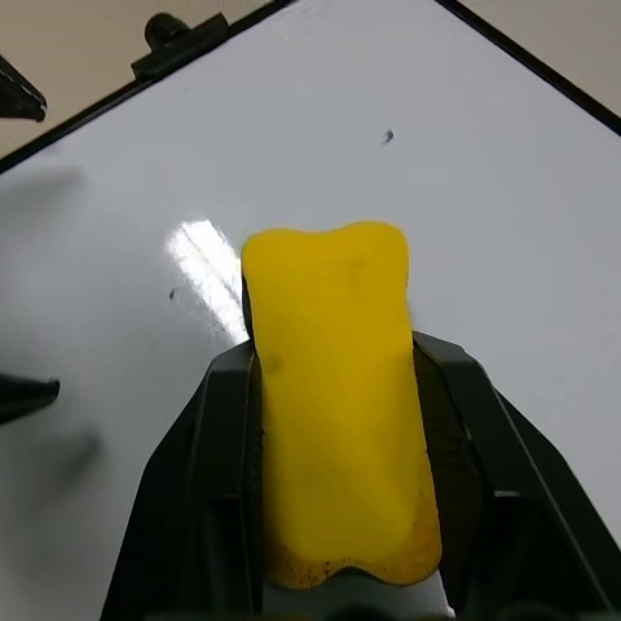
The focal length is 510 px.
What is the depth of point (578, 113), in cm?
14.3
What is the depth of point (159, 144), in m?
0.145
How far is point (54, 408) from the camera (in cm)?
11.0
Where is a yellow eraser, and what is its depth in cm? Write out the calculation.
Location: (334, 387)
Edge pixels: (325, 231), (356, 567)
Apparent size = sqrt((356 - 325)^2 + (567 - 231)^2) = 337 px
True size ≈ 6.0 cm
Depth = focal length * true size / apparent size = 510 * 6.0 / 337 = 9.1 cm
